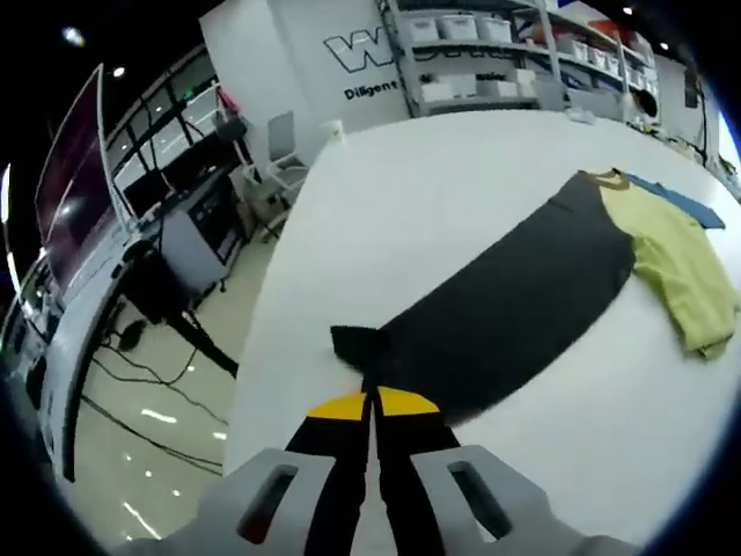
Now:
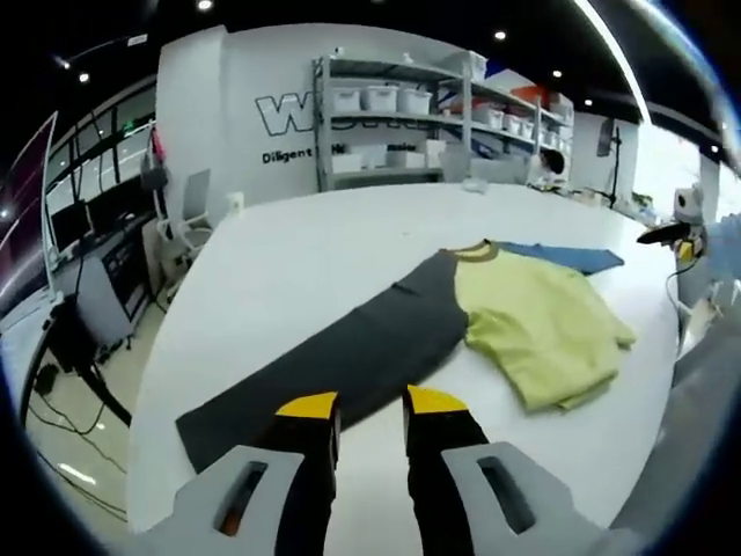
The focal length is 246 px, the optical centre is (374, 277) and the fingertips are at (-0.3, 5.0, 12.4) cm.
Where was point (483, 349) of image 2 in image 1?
[650, 278]
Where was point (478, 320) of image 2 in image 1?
[641, 246]
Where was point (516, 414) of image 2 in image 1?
[675, 355]
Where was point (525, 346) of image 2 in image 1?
[684, 282]
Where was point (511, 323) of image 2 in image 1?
[665, 257]
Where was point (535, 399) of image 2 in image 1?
[692, 339]
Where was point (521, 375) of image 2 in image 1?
[682, 312]
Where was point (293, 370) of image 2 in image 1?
[480, 288]
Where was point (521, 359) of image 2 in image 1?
[682, 295]
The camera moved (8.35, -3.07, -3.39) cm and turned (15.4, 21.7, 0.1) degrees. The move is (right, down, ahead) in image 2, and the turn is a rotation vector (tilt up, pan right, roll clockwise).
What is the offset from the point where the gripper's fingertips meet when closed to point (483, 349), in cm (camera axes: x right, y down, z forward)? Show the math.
Match in image 1: (650, 278)
Lens distortion: too large to triangulate
Depth ≈ 22.8 cm
Right of the camera ≈ 11.2 cm
Down from the camera ≈ 7.4 cm
Offset = (right, down, depth) - fingertips = (11.2, 7.4, 22.8) - (-0.3, 5.0, 12.4) = (11.5, 2.4, 10.4) cm
Between the fingers? no
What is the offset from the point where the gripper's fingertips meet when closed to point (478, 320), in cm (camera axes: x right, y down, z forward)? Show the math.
Match in image 1: (641, 246)
Lens distortion: too large to triangulate
Depth ≈ 25.7 cm
Right of the camera ≈ 11.7 cm
Down from the camera ≈ 4.8 cm
Offset = (right, down, depth) - fingertips = (11.7, 4.8, 25.7) - (-0.3, 5.0, 12.4) = (12.0, -0.2, 13.3) cm
Between the fingers? no
